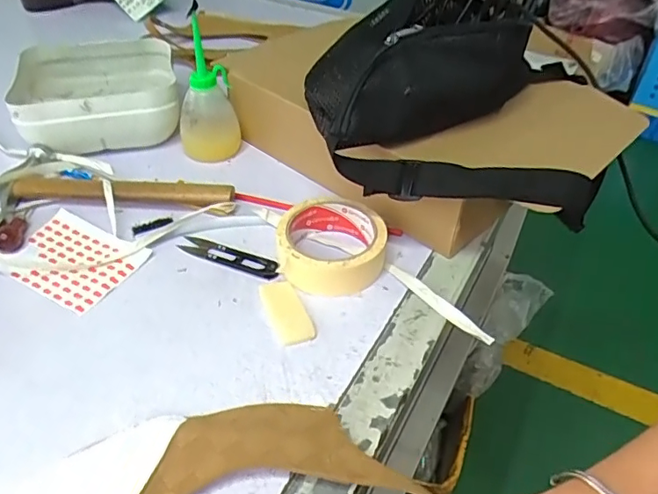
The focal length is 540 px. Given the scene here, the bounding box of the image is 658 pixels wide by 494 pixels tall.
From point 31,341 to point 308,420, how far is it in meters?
0.229

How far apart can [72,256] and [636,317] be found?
1.522 meters

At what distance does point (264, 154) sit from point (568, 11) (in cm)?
168.8

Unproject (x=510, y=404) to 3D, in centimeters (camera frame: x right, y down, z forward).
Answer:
(43.5, 37.7, 128.8)

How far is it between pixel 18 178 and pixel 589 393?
1.252m

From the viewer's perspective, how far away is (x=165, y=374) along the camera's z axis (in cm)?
40.0

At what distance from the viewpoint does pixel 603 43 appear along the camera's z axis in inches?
73.98

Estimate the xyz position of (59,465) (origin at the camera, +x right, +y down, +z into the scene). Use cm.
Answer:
(-17.4, 14.1, 34.7)

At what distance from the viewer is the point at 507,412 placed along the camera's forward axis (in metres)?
1.285

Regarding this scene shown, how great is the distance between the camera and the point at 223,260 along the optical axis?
492mm

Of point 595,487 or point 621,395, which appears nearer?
point 595,487

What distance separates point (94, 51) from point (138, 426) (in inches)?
20.85

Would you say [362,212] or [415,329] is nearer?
[415,329]

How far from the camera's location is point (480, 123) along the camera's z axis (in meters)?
0.520

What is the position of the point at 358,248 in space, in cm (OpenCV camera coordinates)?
(2.8, 0.1, 51.2)

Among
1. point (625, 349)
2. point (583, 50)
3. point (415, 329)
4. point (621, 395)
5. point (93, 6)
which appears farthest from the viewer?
point (583, 50)

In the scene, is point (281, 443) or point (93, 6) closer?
point (281, 443)

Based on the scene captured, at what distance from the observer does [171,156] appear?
61.6 cm

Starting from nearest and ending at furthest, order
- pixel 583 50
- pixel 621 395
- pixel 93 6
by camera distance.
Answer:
1. pixel 93 6
2. pixel 621 395
3. pixel 583 50

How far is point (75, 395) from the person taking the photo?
38.7 centimetres

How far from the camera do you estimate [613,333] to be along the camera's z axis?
5.129ft

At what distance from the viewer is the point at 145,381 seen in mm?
395

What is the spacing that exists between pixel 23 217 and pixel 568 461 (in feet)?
4.056
